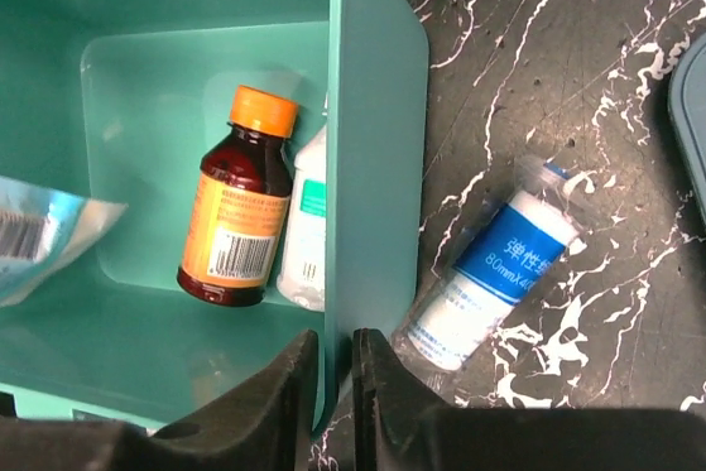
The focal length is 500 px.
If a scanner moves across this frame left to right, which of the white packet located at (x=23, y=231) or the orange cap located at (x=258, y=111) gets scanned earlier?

the white packet

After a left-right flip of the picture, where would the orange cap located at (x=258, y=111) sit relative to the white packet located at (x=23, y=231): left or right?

left

